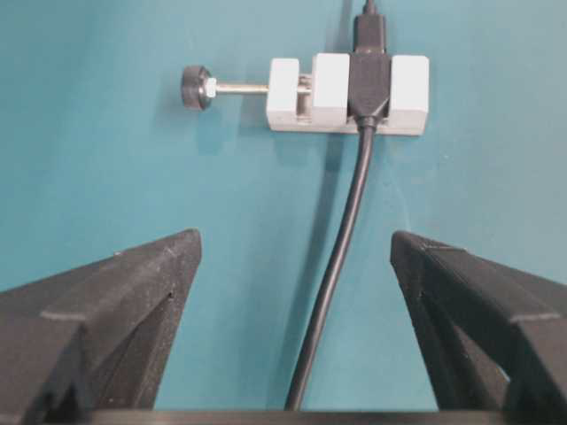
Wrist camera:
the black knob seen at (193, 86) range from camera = 9.5 inches.
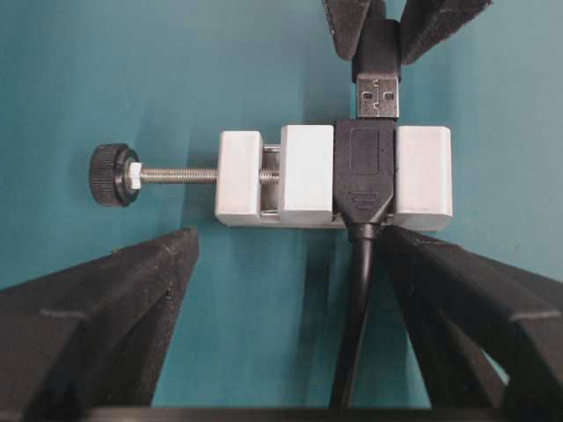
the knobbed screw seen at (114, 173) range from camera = 6.0 inches.
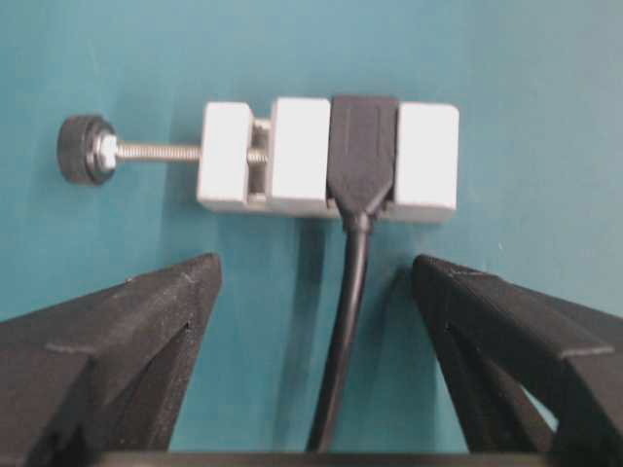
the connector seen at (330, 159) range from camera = 5.8 inches.
